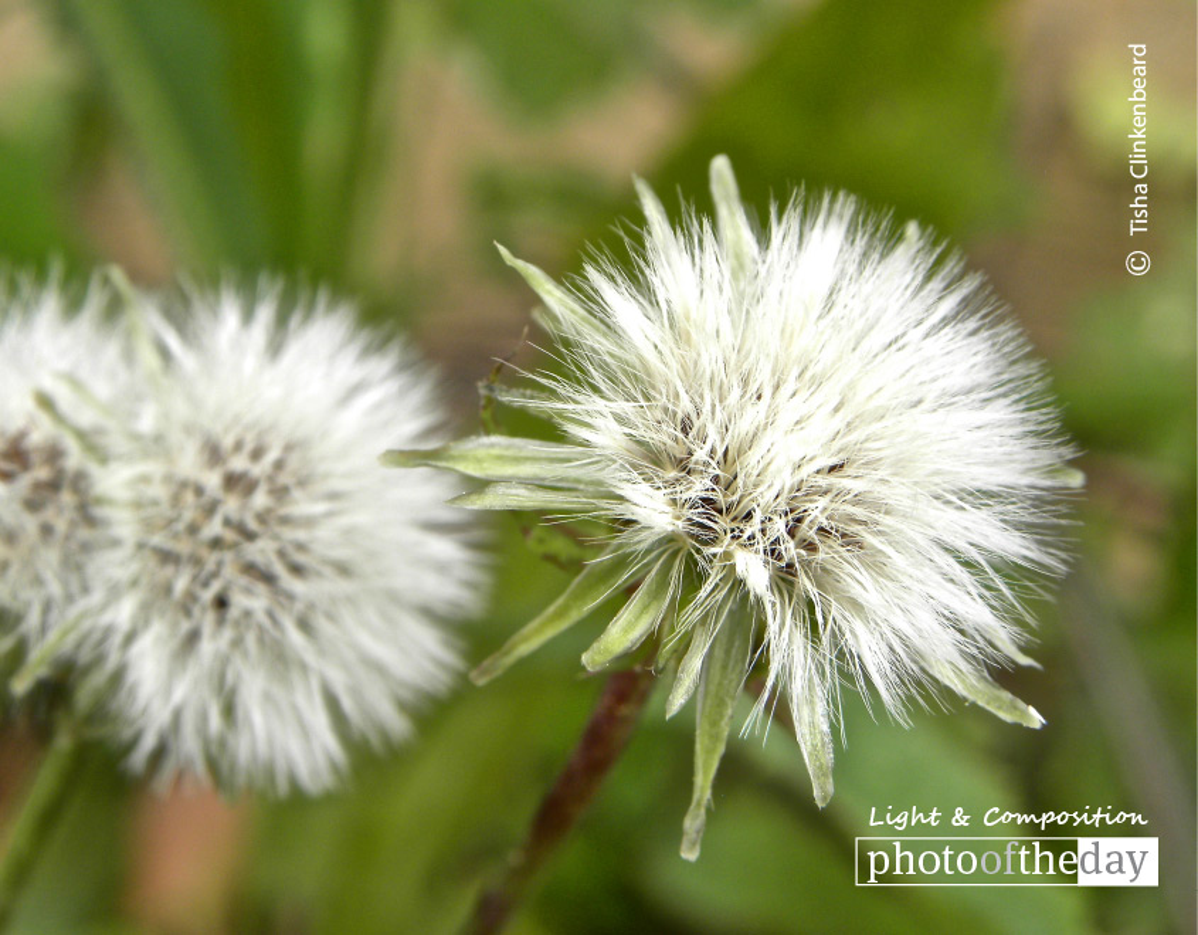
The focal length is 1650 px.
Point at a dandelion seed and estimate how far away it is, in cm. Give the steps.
Position in the image: (791, 464)
Edge pixels: (508, 260), (1041, 720)
Span in the image = sqrt((1041 - 508)^2 + (720 - 260)^2) = 704 px
True span: about 3.4 cm
Depth = focal length * true span / span in the image = 1650 * 3.4 / 704 = 8.0 cm
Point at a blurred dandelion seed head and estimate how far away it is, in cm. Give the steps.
Position in the image: (277, 546)
Edge pixels: (264, 789), (281, 295)
Span in the image = sqrt((281 - 264)^2 + (789 - 295)^2) = 494 px
True span: about 2.9 cm
Depth = focal length * true span / span in the image = 1650 * 2.9 / 494 = 9.7 cm
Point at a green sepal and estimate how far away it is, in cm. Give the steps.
Position in the image: (715, 721)
Edge pixels: (686, 857), (737, 616)
Span in the image = sqrt((737 - 686)^2 + (857 - 616)^2) = 246 px
True span: about 1.1 cm
Depth = focal length * true span / span in the image = 1650 * 1.1 / 246 = 7.4 cm
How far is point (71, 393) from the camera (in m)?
0.10
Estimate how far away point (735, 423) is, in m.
0.08
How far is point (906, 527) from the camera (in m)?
0.08
